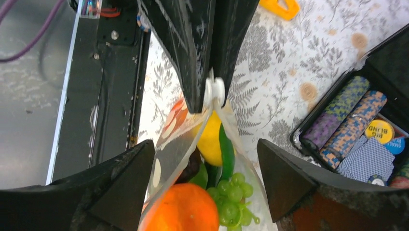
Find: distance between gripper tips and the orange pumpkin at (180, 211). Answer in cm. Answer: Something like 8.0 centimeters.
